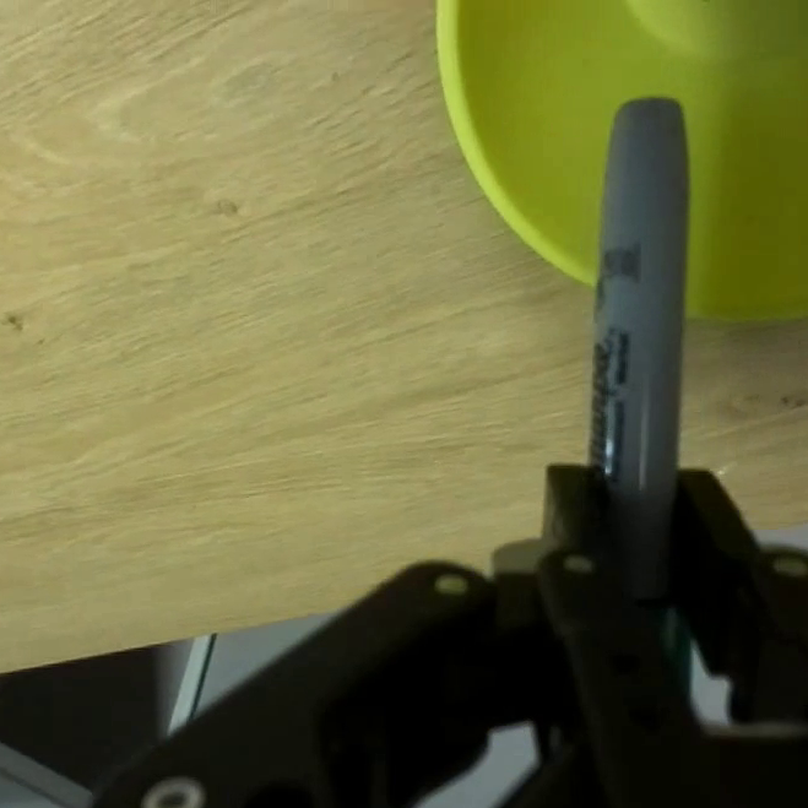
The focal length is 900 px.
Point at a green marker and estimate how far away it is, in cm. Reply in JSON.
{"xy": [644, 271], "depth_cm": 15.7}
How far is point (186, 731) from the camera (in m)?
0.092
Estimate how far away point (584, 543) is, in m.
0.136
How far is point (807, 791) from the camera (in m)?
0.088
